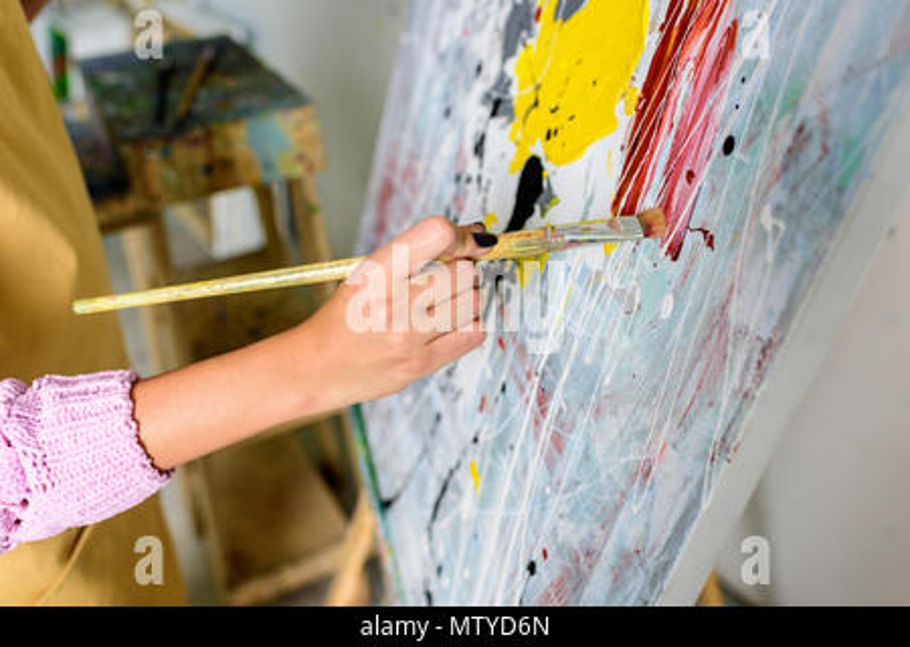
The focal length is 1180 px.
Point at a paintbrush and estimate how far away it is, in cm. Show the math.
Location: (348, 265)
Opposite edges: (73, 310), (664, 221)
Apparent size = √((664 − 73)² + (310 − 221)²) = 598 px
Real size ≈ 30.0 cm
Distance from the camera = focal length × real size / apparent size = 1180 × 30.0 / 598 = 59.2 cm
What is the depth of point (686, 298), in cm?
58.6
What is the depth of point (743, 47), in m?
0.556
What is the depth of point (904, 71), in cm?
52.0
